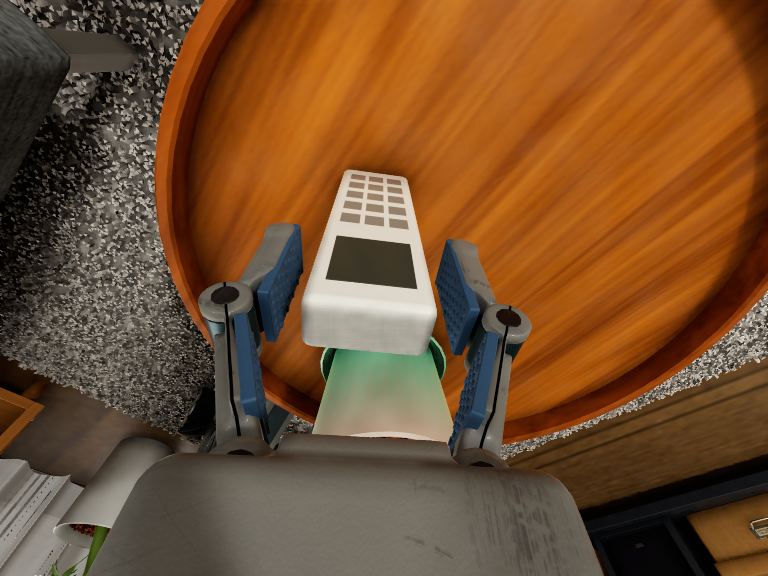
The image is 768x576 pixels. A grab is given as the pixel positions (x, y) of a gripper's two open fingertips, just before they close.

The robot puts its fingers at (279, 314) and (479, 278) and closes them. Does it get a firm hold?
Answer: Yes

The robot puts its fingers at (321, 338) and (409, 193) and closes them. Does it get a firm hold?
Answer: Yes

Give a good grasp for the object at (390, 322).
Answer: [[289, 284], [452, 280]]

